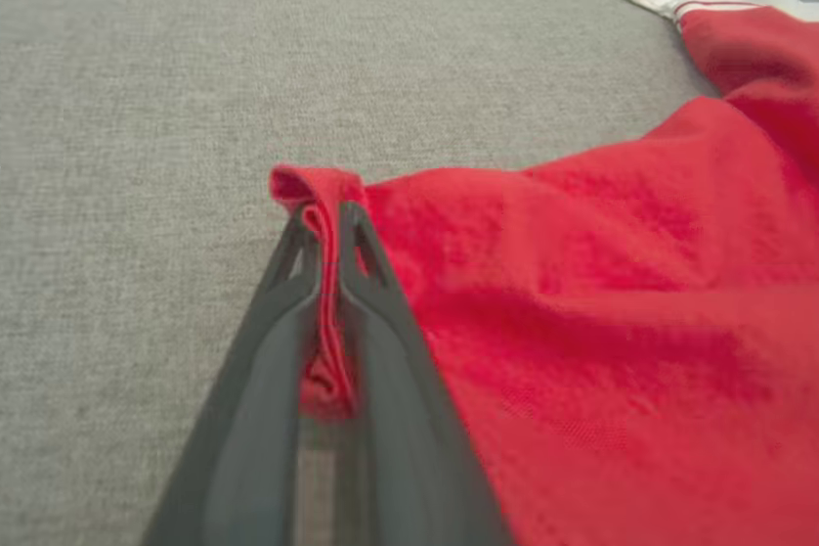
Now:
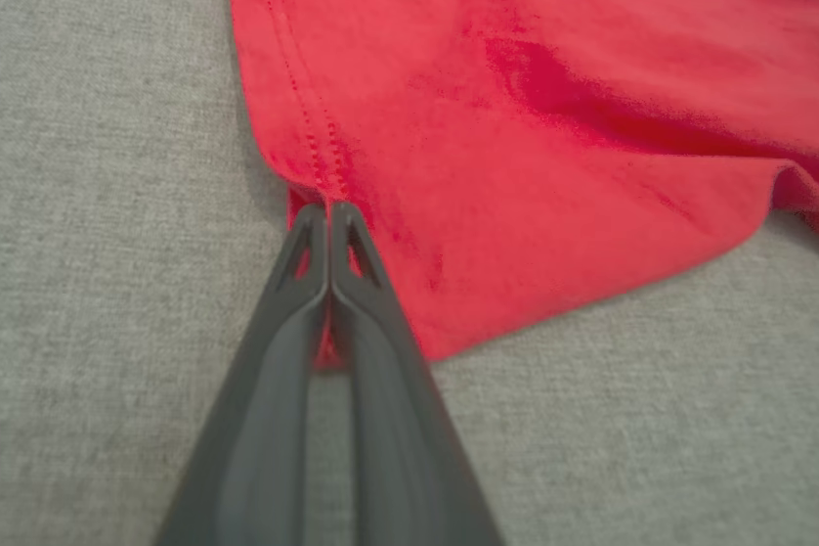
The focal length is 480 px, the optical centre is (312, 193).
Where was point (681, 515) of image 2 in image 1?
out of view
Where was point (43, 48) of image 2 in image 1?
out of view
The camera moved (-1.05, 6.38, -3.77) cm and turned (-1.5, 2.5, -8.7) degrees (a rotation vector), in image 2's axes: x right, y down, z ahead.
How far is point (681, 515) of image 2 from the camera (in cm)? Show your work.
Match in image 1: out of view, so can't triangulate
Depth ≈ 9.2 cm
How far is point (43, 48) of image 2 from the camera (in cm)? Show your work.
Match in image 1: out of view, so can't triangulate
Depth ≈ 13.1 cm
